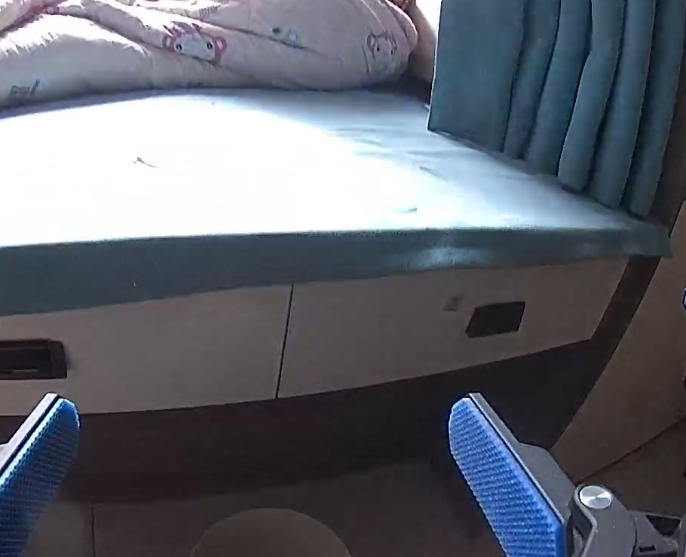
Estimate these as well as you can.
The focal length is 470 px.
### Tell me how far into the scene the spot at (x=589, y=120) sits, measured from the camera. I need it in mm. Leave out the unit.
502

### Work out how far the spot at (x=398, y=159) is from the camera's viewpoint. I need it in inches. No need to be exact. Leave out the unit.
20

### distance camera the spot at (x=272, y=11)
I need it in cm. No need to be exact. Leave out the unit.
68

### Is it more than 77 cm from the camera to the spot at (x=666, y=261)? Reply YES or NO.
NO

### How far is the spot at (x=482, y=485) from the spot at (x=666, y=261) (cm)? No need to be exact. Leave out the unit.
64

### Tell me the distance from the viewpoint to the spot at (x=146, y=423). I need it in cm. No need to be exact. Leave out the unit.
71

